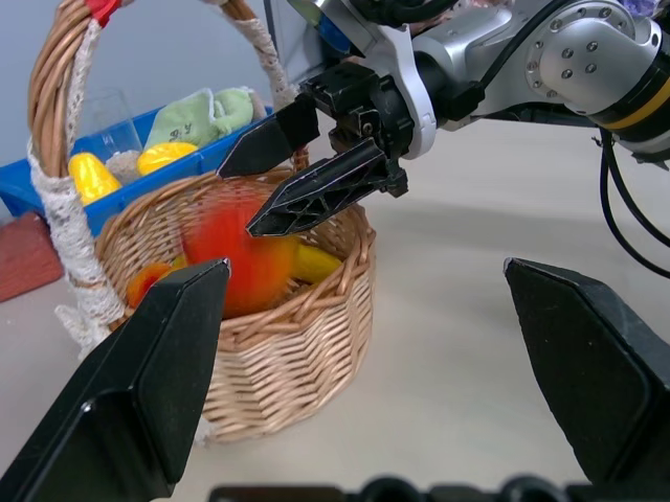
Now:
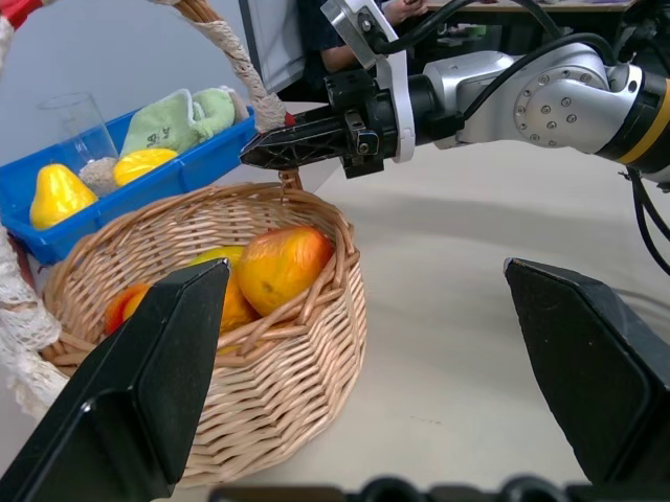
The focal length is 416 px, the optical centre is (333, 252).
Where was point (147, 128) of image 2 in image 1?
[170, 124]
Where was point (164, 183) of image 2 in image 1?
[184, 175]
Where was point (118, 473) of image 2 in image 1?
on the gripper
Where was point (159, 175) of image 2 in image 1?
[179, 166]
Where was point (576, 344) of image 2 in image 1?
on the gripper
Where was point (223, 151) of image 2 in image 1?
hidden
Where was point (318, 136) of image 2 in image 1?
moved
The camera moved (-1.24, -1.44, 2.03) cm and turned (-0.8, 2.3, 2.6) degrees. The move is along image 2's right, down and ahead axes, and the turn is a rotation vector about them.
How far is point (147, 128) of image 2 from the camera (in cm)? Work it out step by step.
Same point in image 1: (170, 124)
Lens distortion: small
Without the rotation = (170, 124) rotated by (0.8, -2.3, -2.6) degrees = (144, 123)
Disparity in y = 123 - 128 = -5 px, too small to triangulate
Depth: about 61.9 cm
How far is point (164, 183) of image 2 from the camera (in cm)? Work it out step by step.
Same point in image 1: (184, 175)
Lens distortion: small
Without the rotation = (184, 175) rotated by (0.8, -2.3, -2.6) degrees = (161, 175)
Disparity in y = 175 - 183 = -8 px, too small to triangulate
Depth: about 50.9 cm
